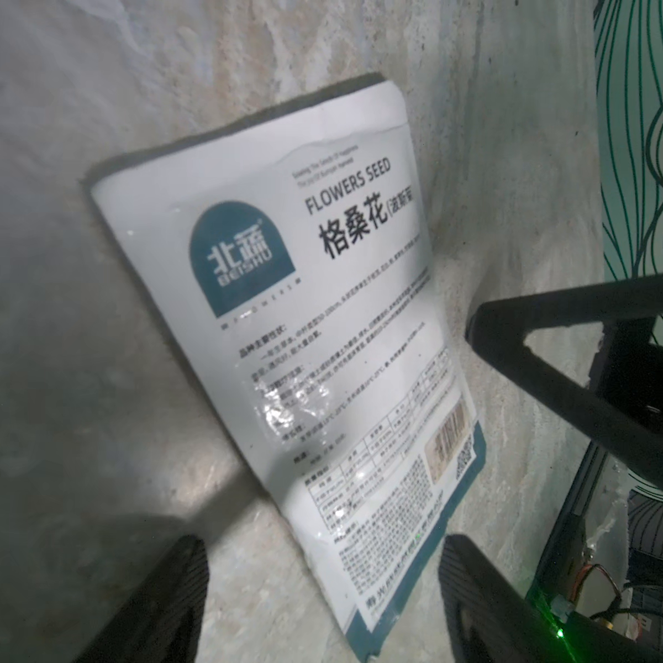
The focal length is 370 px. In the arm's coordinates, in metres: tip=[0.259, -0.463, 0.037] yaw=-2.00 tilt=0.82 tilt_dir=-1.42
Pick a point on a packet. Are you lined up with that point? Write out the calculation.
Packet: at (315, 343)
Going straight down, the gripper lands at: (271, 513)
Gap right in the image ~ 0.012 m
Gap up in the image ~ 0.047 m
Image right, in the arm's axes = (cos(yaw), sin(yaw)) = (cos(-2.00), sin(-2.00)) = (-0.416, -0.909)
Image up, in the arm's axes = (-sin(yaw), cos(yaw)) = (0.909, -0.416)
Move = gap right * image right + gap up * image up = 0.012 * (-0.416, -0.909) + 0.047 * (0.909, -0.416) = (0.038, -0.030) m
New position = tip + move = (0.259, -0.463) + (0.038, -0.030) = (0.297, -0.493) m
Distance to move = sqrt(0.038**2 + (-0.030)**2) = 0.048 m
Lined up (within 0.02 m)? 0.048 >= 0.02, so no
